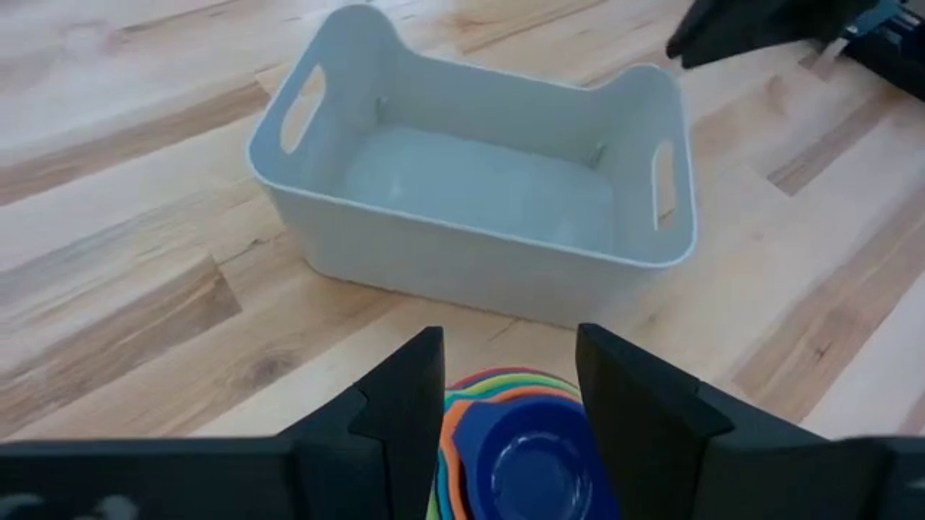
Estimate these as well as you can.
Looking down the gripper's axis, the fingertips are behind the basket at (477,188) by 21 cm.
